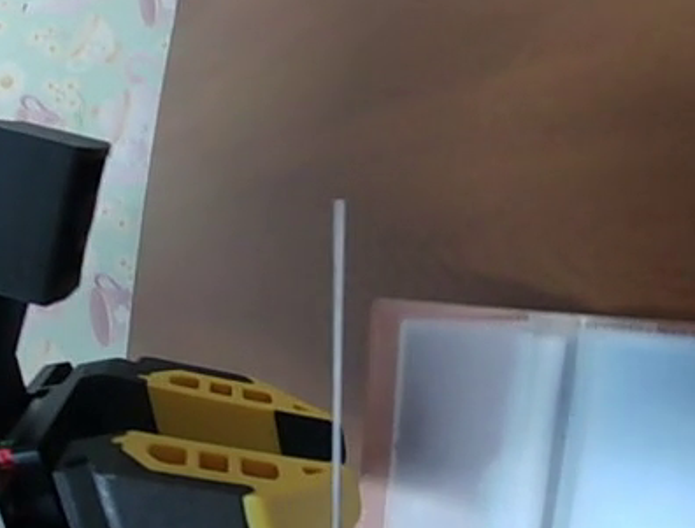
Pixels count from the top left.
Operator: How much further from the camera does the spot at pixel (530,434) appear to be than the spot at pixel (51,269), in inches? Leave out the unit.
Robot: 1.5
Operator: How much further from the camera does the spot at pixel (90,248) appear to be than the spot at pixel (446,242), in inches? Leave out the unit.
Robot: 16.7
Operator: How much further from the camera does the spot at pixel (399,274) appear to be than the spot at pixel (106,442), in inches? Leave out the unit.
Robot: 4.3
Operator: camera to the spot at pixel (481,502) distance pls
(in inches) Leave out the unit.
Robot: 8.8
